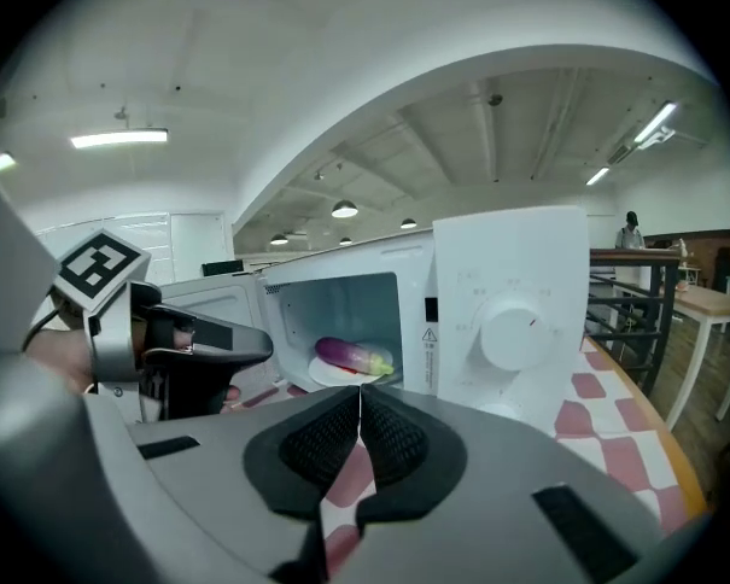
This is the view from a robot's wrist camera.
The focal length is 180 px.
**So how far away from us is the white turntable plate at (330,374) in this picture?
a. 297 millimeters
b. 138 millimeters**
a. 297 millimeters

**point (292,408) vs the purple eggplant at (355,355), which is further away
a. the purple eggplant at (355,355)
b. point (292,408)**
a. the purple eggplant at (355,355)

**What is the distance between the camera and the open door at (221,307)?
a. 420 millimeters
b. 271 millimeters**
b. 271 millimeters

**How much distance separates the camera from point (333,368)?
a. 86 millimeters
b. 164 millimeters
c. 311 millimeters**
c. 311 millimeters

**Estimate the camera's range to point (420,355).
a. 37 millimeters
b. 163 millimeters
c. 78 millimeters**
b. 163 millimeters

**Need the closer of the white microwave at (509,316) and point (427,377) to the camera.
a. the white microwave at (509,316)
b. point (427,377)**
a. the white microwave at (509,316)

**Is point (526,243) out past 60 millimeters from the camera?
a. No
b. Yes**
b. Yes

